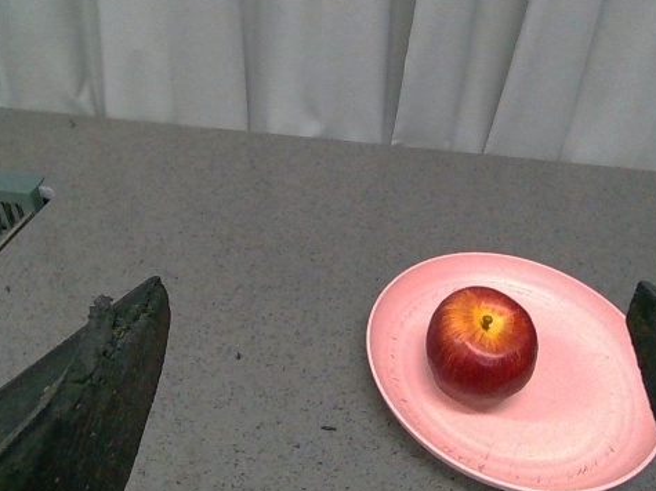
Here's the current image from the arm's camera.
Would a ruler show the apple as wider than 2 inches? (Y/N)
Y

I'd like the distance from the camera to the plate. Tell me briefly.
Roughly 15.5 inches.

